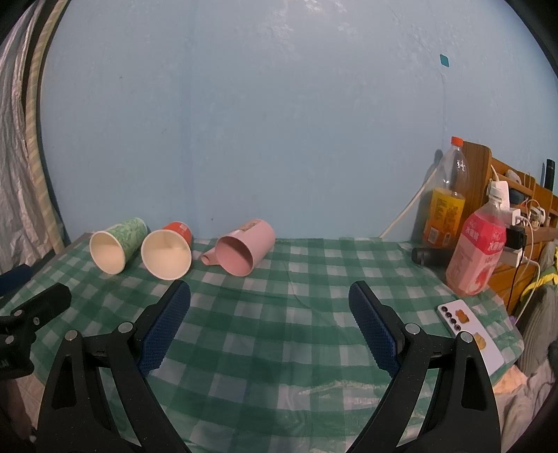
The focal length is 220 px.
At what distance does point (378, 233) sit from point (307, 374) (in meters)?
0.366

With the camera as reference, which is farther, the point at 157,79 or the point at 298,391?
the point at 157,79

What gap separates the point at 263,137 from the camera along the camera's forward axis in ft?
1.240

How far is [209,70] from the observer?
0.316m

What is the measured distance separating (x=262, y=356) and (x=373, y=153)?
403mm

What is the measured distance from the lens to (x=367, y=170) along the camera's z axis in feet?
1.331

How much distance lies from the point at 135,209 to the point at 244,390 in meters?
0.450

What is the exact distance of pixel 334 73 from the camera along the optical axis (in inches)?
12.76

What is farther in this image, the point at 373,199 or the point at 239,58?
the point at 373,199

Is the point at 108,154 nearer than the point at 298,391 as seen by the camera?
No

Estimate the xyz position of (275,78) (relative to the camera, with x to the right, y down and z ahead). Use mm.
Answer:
(-3, -272, 330)

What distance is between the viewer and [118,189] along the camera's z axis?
40.6 cm

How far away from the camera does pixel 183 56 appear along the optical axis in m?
0.296

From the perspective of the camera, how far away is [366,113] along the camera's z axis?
356 mm

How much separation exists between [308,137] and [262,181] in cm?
12.3

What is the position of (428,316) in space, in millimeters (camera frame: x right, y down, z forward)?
(230, 138, 252)

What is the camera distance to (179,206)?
0.429m

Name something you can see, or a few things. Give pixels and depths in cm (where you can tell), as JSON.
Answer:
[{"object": "phone", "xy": [471, 331]}, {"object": "pink mug", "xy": [244, 249]}, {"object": "red paper cup", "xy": [168, 252], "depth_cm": 35.3}, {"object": "green checked tablecloth", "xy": [279, 331], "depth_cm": 24.9}, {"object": "green paper cup", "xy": [116, 249]}, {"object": "orange drink bottle", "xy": [447, 205], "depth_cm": 35.2}]
